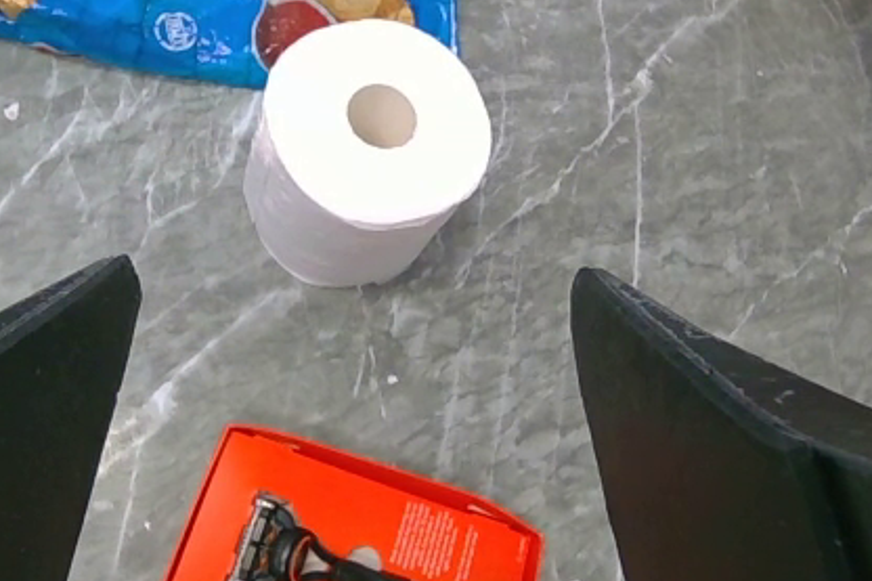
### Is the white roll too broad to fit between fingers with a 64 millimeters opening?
Yes

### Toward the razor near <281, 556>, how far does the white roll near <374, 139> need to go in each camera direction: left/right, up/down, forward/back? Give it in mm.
Left 43 millimeters, down 198 millimeters, back 24 millimeters

